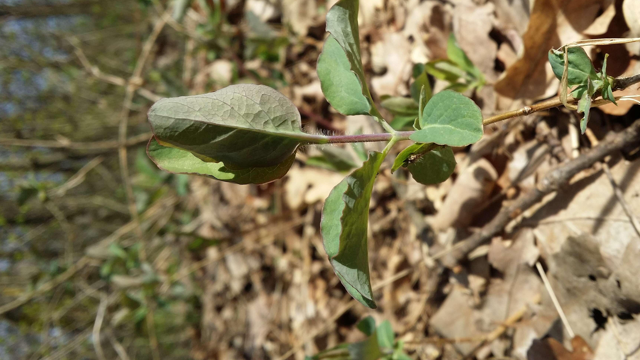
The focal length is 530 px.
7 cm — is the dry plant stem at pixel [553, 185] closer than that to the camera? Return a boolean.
False
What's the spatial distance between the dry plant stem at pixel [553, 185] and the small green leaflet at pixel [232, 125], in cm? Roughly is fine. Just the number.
11
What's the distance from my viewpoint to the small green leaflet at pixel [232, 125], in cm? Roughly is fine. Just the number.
11
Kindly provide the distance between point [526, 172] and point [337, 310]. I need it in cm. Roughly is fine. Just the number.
15
